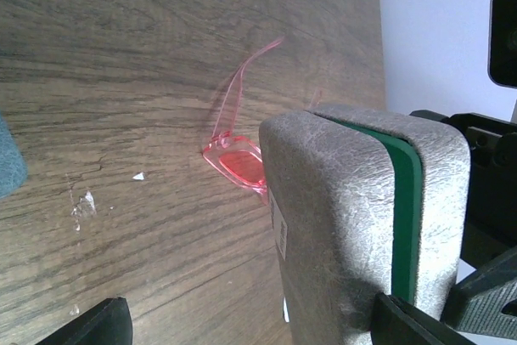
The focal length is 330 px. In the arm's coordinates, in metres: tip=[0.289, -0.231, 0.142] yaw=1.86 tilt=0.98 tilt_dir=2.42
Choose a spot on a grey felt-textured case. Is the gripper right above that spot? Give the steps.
Grey felt-textured case: at (328, 171)
Spot straight below the gripper: (55, 264)
Offset right in the image ≈ 0.002 m
Offset up in the image ≈ 0.040 m
Image right, in the arm's axes = (cos(yaw), sin(yaw)) = (cos(1.86), sin(1.86)) = (-0.285, 0.958)
Image up, in the arm's axes = (-sin(yaw), cos(yaw)) = (-0.958, -0.285)
Move = offset right × image right + offset up × image up = 0.002 × (-0.285, 0.958) + 0.040 × (-0.958, -0.285) = (-0.039, -0.009) m
Goal = tip + move = (0.289, -0.231) + (-0.039, -0.009) = (0.250, -0.240) m
Length of the move = √((-0.039)² + (-0.009)²) = 0.040 m
Lined up (within 0.02 m)? 0.040 ≥ 0.02, so no
